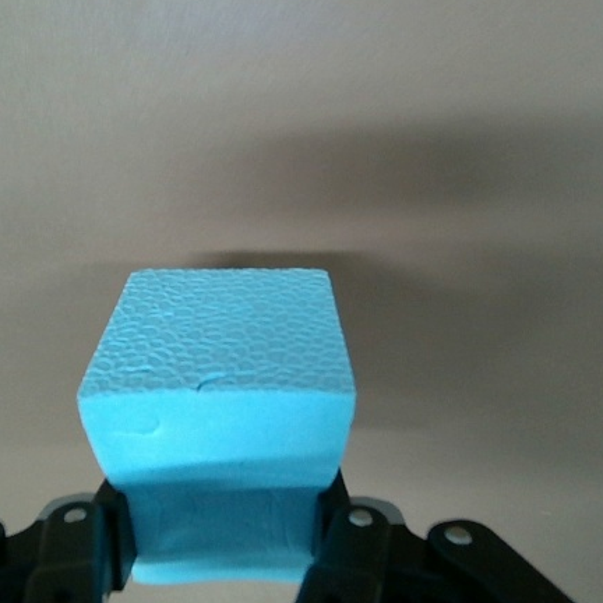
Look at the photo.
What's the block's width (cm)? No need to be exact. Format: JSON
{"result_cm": 6}
